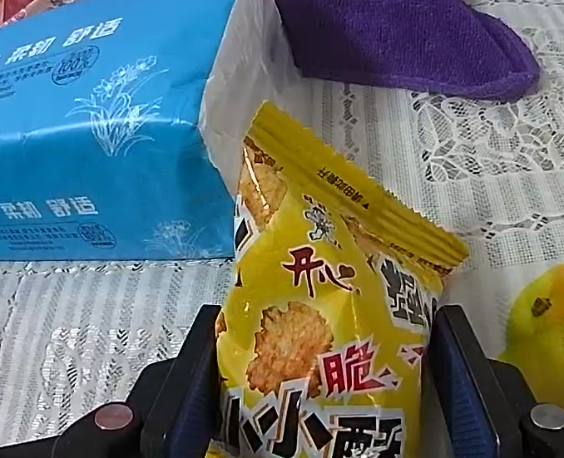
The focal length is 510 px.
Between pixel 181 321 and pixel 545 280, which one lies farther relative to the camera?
pixel 181 321

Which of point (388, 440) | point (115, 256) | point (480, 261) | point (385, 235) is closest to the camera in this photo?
point (388, 440)

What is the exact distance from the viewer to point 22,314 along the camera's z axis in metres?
0.166

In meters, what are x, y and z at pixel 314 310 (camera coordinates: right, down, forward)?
(0.006, 0.015, 0.092)

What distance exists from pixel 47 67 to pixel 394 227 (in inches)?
4.52

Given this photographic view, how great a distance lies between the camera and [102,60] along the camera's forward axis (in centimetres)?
13.4

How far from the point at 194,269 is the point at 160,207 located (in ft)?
0.088

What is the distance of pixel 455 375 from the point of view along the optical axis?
0.301ft

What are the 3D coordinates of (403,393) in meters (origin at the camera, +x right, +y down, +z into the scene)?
(0.022, 0.031, 0.092)

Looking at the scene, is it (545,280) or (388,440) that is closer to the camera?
(388,440)

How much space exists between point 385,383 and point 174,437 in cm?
3.9

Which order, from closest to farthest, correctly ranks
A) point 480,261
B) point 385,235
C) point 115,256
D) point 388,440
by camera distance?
1. point 388,440
2. point 385,235
3. point 480,261
4. point 115,256

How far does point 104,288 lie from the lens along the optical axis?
0.164 meters

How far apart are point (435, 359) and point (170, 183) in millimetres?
78

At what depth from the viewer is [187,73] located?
4.82 inches

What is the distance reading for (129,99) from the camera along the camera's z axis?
122 millimetres

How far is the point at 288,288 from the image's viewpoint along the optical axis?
94 mm

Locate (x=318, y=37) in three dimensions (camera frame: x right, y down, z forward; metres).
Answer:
(0.013, -0.072, 0.184)

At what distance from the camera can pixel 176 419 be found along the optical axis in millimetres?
81

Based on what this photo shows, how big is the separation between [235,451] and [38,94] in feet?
0.365

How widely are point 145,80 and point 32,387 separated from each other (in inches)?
4.05

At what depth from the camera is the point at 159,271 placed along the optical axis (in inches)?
6.36

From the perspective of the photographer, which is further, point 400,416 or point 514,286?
point 514,286
